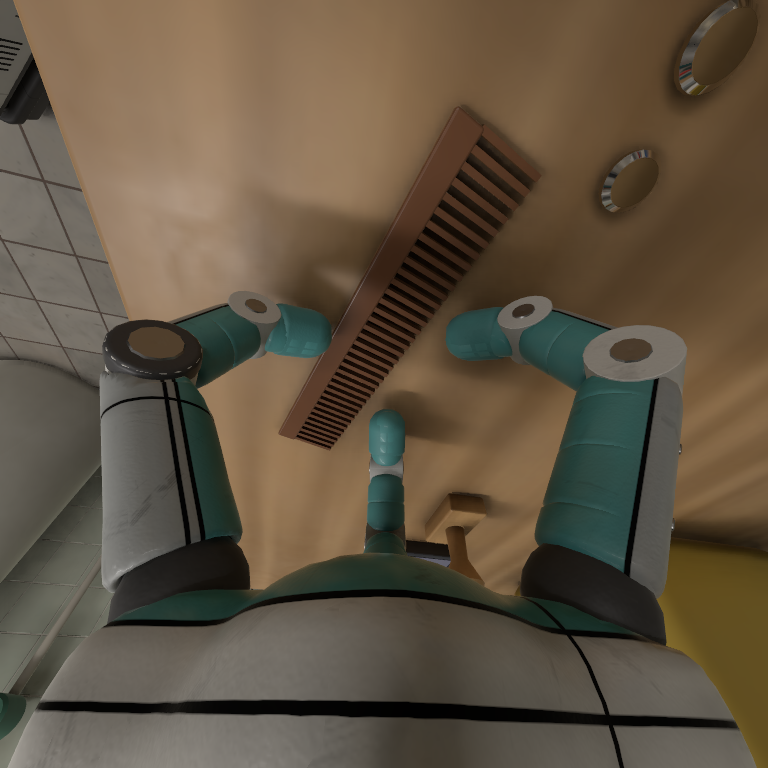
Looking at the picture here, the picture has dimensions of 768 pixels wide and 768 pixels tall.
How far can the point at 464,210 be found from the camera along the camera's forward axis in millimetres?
96

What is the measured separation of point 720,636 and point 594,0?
33.0 centimetres

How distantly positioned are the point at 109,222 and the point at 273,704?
0.467 feet

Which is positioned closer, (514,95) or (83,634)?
(514,95)

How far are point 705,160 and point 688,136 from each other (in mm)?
10

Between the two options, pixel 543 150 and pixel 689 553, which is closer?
pixel 543 150

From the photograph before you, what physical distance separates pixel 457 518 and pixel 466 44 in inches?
9.12

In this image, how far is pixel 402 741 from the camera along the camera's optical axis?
0.019m

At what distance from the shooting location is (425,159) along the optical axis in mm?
90

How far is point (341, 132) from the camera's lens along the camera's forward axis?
0.283 feet

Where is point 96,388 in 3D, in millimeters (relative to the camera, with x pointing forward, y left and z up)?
(1296, 1253, -20)

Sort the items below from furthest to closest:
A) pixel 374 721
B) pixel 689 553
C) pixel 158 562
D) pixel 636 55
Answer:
pixel 689 553 > pixel 636 55 > pixel 158 562 > pixel 374 721

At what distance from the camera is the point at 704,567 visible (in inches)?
9.05

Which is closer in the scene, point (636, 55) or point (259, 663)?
point (259, 663)

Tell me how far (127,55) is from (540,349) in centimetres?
13.4

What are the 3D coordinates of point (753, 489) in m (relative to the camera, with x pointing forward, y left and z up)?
(0.210, -0.261, -0.075)

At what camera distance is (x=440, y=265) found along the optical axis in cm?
10.7

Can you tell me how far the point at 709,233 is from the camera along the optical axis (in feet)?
0.337

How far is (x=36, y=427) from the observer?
1.075 metres

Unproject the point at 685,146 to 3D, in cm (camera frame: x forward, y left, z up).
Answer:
(8.7, -8.9, 7.0)

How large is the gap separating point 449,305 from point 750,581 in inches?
13.19

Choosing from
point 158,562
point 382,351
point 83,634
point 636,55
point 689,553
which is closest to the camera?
point 158,562

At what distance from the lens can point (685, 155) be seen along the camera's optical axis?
89mm
